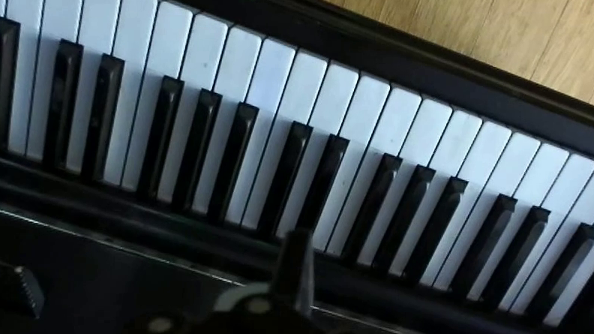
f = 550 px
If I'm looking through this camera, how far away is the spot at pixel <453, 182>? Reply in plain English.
0.40 m.
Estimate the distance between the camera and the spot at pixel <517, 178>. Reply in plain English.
0.40 m or so.
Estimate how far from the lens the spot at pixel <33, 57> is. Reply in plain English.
Its depth is about 0.40 m.
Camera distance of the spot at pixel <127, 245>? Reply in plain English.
About 0.40 m from the camera.
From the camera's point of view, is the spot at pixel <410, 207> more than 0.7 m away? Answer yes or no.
No
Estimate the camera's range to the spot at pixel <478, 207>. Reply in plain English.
The spot at pixel <478, 207> sits about 0.41 m away.
